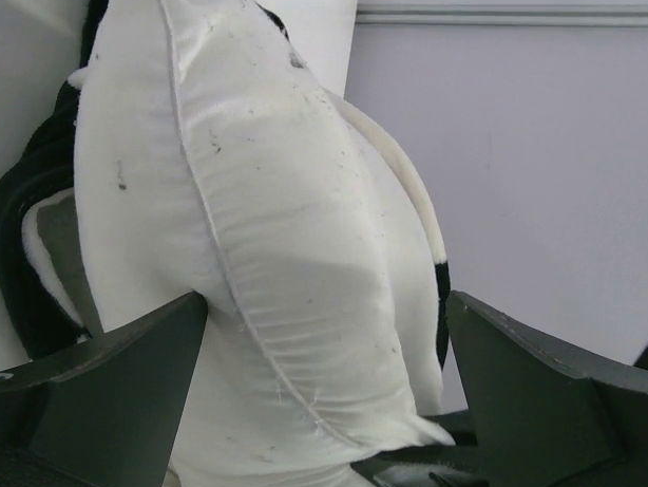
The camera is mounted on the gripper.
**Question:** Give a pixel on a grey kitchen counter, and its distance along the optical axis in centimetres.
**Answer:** Not in frame.

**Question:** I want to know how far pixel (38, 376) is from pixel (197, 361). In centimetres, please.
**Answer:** 8.7 centimetres.

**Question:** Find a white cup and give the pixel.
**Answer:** No white cup in this image.

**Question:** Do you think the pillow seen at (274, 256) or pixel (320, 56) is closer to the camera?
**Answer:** The pillow seen at (274, 256).

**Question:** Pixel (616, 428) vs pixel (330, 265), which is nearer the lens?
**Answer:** Pixel (616, 428).

